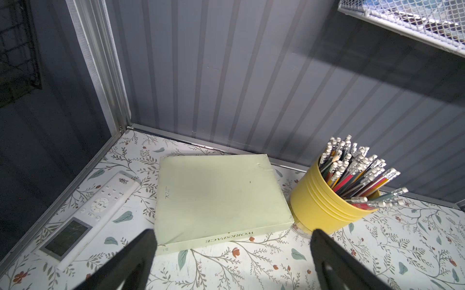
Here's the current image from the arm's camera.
[request] Say how the jaws should travel, in their own frame, to arrive at the white remote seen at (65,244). (in centimeters)
[reply] left by 25.9, then down by 15.5, then forward by 9.7
[request] Please say if the pale green book is on the left or right of the tool.
[reply] left
[request] Is the yellow pencil cup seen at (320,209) beyond where the jaws end up after a 7 cm advance along their pointing direction?
[reply] yep
[request] In which direction and by how much should the end effector translate sideways to align with the yellow pencil cup? (in centimeters)
[reply] right by 15.8
[request] What's the approach-axis offset to the pale green book from the fingertips? (in centimeters) Digits only.
[reply] 18.6
